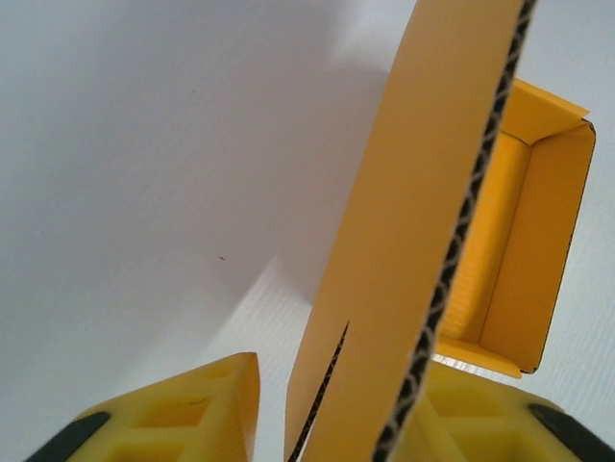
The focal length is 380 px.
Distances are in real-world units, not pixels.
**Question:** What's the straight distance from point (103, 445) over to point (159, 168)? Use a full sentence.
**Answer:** A string stretched from point (103, 445) to point (159, 168) would measure 0.177 m.

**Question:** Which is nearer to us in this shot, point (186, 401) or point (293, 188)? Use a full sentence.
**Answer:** Out of point (186, 401) and point (293, 188), closest to the camera is point (186, 401).

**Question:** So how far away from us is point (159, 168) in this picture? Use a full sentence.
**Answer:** In this image, the depth of point (159, 168) is roughly 0.212 m.

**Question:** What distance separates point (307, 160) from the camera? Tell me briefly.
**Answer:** Point (307, 160) lies at roughly 0.222 m from the camera.

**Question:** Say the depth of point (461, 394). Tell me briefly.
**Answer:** The camera's distance to point (461, 394) comes out to 0.069 m.

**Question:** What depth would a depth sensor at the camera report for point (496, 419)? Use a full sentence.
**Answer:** Seen from the camera, point (496, 419) lies at a depth of 0.060 m.

